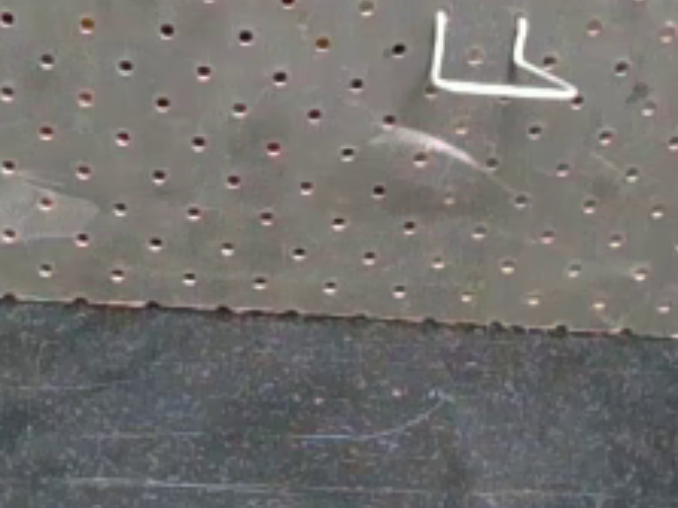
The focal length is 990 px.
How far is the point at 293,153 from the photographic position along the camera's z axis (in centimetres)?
34.5

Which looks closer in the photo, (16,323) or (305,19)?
(305,19)

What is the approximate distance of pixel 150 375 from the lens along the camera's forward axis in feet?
1.096

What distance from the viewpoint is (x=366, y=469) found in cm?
31.3

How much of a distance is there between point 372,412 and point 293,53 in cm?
12.3

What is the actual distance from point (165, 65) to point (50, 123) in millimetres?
45

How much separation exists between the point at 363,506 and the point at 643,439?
0.346ft

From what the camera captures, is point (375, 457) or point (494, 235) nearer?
point (375, 457)

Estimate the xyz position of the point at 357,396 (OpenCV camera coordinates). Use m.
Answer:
(0.006, 0.048, 0.340)

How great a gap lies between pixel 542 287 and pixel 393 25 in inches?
4.61

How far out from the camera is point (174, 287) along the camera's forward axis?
1.192ft

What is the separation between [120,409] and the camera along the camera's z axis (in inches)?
12.53

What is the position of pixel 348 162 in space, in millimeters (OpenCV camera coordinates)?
(3, -33, 348)

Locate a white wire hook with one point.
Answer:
[494, 89]

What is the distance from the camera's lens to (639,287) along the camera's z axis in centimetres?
38.3

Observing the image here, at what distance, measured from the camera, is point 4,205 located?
0.343 metres

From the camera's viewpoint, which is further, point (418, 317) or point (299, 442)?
point (418, 317)

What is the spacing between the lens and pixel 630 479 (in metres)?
0.328
